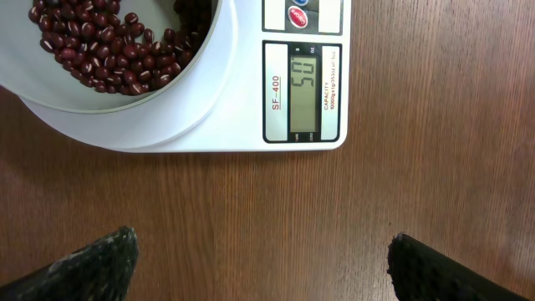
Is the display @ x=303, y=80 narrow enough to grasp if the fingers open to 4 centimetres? Yep
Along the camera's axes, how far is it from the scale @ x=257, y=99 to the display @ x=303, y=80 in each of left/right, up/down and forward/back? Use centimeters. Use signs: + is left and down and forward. [-3.2, -1.4, +0.4]
